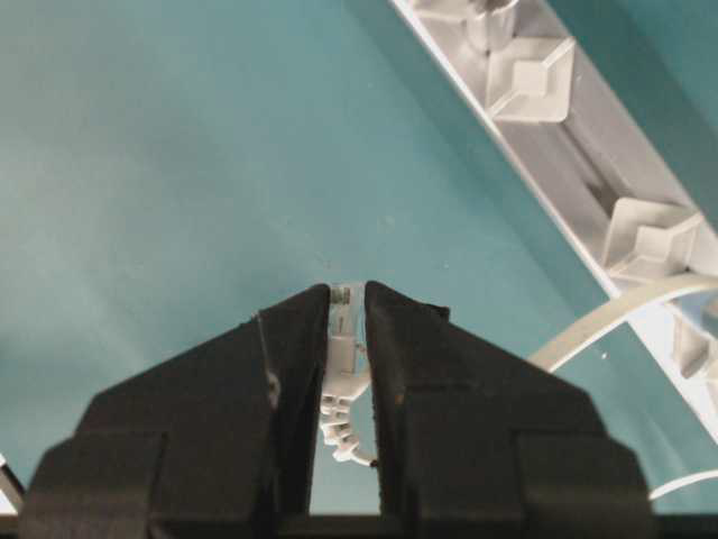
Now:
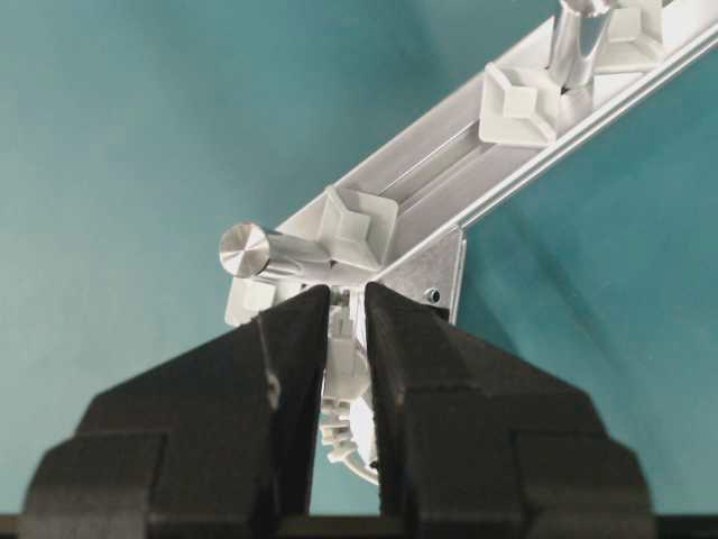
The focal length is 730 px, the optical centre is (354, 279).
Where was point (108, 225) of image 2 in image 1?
out of view
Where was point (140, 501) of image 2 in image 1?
on the gripper
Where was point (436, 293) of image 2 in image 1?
out of view
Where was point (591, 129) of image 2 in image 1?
out of view
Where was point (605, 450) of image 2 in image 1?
on the gripper
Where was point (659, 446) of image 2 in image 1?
out of view
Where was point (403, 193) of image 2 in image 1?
out of view
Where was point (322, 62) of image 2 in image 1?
out of view
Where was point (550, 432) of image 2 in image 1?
on the gripper
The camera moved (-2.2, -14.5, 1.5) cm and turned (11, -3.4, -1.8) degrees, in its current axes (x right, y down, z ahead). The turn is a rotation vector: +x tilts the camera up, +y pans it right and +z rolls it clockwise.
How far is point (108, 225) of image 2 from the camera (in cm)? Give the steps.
In image 1: out of view, so can't triangulate
Depth ≈ 24.8 cm
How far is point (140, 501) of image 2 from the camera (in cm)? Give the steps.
In image 1: it moves with the camera, so can't triangulate
Depth ≈ 6.7 cm
